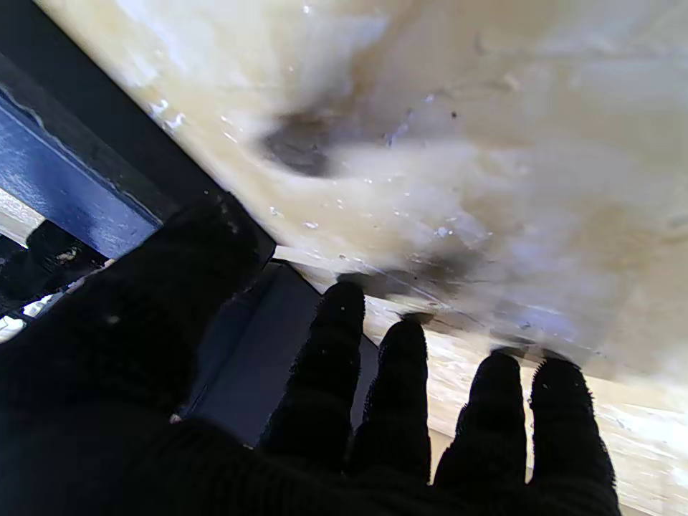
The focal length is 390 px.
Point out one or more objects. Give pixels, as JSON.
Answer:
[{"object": "box wall", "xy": [23, 165]}]

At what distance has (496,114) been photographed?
0.068 meters

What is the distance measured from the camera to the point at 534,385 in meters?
0.132

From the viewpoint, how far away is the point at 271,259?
188 millimetres

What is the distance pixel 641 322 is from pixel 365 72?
95mm

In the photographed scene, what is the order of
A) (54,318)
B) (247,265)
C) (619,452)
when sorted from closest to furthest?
(54,318) < (247,265) < (619,452)

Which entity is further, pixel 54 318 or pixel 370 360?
pixel 370 360

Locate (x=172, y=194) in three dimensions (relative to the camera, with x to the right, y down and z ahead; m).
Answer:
(-0.056, -0.021, 0.134)

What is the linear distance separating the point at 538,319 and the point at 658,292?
0.040 m

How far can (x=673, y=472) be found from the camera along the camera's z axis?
19.7 centimetres

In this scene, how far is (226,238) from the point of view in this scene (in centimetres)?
8.6

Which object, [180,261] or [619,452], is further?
[619,452]

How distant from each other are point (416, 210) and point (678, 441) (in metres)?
0.166

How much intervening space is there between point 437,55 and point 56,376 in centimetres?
7.6

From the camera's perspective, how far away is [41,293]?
0.258 m

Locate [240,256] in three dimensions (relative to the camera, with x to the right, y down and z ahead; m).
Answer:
(-0.022, 0.000, 0.086)

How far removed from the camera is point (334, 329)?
13.4 cm

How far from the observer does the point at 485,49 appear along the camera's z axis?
0.197 feet
